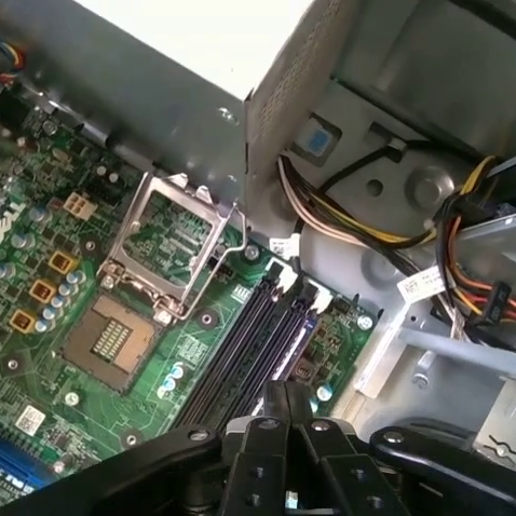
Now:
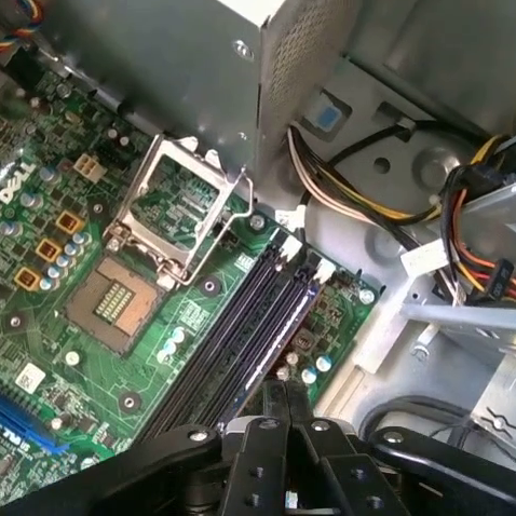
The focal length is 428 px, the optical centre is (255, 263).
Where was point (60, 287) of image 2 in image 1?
[57, 327]
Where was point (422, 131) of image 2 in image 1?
[414, 150]
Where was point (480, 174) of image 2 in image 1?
[474, 204]
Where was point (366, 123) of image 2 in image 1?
[357, 145]
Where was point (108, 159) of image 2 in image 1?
[98, 195]
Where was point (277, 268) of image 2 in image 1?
[274, 299]
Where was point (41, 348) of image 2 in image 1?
[40, 389]
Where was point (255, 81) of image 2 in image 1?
[242, 140]
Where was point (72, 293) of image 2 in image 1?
[69, 332]
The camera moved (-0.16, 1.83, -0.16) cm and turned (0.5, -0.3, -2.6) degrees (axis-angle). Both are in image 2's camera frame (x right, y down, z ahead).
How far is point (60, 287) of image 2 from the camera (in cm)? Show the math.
In image 1: (57, 327)
Lens distortion: small
Without the rotation = (57, 327) rotated by (-0.5, 0.3, 2.6) degrees = (57, 322)
Shift in y = 322 − 287 = 35 px
Pixels from centre = 322 − 263 = 59 px
Depth = (focal length × move down − pixels from centre × move ahead) ÷ shift = (428 × 1.83 − 59 × (-0.16)) ÷ 35 = (783.24 − (-9.44)) ÷ 35 = 792.68 ÷ 35 = 22.6 cm
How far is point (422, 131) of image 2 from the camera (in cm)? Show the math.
In image 1: (414, 150)
Lens distortion: small
Without the rotation = (414, 150) rotated by (-0.5, 0.3, 2.6) degrees = (421, 161)
Shift in y = 161 − 131 = 30 px
Pixels from centre = 161 − 263 = -102 px
Depth = (focal length × move down − pixels from centre × move ahead) ÷ shift = (428 × 1.83 − (-102) × (-0.16)) ÷ 30 = (783.24 − 16.32) ÷ 30 = 766.92 ÷ 30 = 25.6 cm
